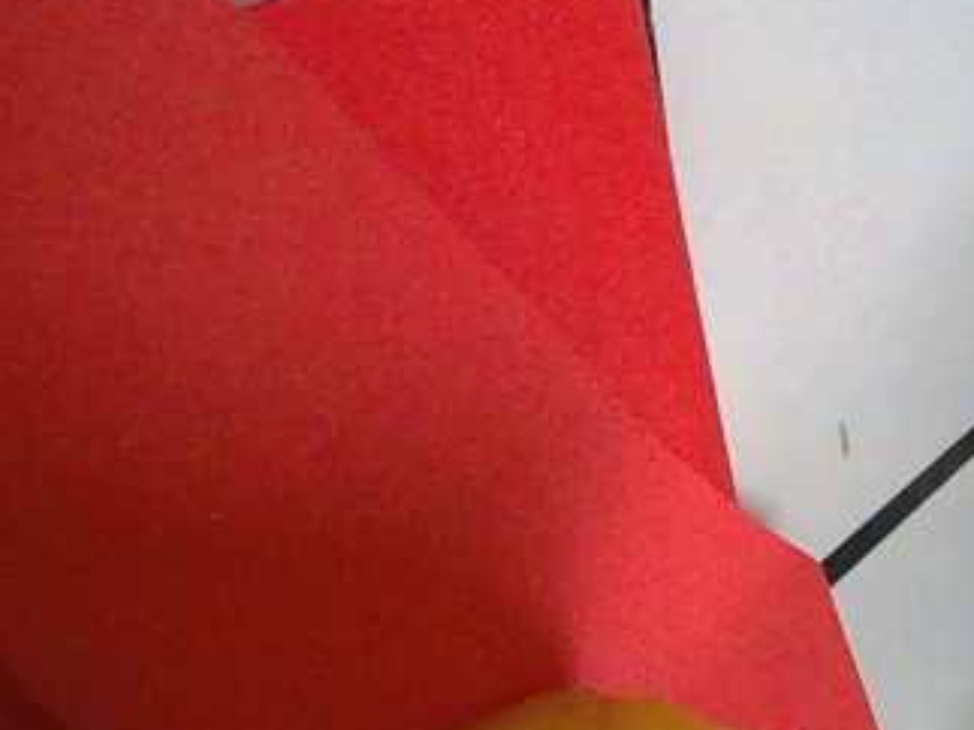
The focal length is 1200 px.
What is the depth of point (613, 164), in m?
0.094
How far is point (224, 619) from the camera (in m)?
0.069
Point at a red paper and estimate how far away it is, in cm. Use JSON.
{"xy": [19, 239], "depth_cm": 5.8}
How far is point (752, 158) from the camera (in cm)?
10.8
